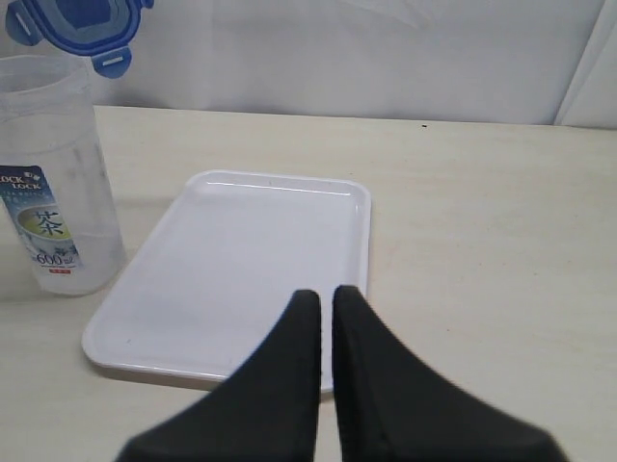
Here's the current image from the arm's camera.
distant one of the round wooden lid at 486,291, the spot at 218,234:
Can't see any round wooden lid
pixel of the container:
53,184
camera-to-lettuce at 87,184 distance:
Not in frame
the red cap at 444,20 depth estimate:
Red cap not found
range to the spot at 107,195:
373 mm
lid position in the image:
82,23
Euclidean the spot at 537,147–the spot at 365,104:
239 mm
